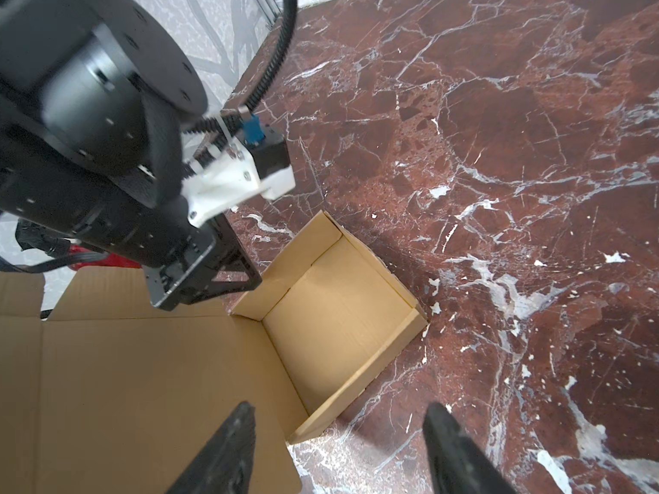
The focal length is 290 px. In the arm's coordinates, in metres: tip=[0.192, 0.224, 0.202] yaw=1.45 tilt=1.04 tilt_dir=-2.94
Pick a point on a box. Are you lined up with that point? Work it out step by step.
Box: pixel (69, 370)
Where the gripper would land if lowered vertically: (442, 414)
Gap right in the picture ≈ -0.190 m
Gap up in the picture ≈ 0.025 m
Picture right, in the arm's axes = (cos(yaw), sin(yaw)) = (cos(1.45), sin(1.45)) = (0.121, 0.993)
Picture up, in the arm's axes = (-sin(yaw), cos(yaw)) = (-0.993, 0.121)
Move = gap right * picture right + gap up * picture up = -0.190 * (0.121, 0.993) + 0.025 * (-0.993, 0.121) = (-0.048, -0.186) m
Target = tip + move = (0.192, 0.224) + (-0.048, -0.186) = (0.144, 0.038) m
Distance to move = sqrt((-0.048)^2 + (-0.186)^2) = 0.192 m
Lined up (within 0.02 m)? 0.192 >= 0.02, so no
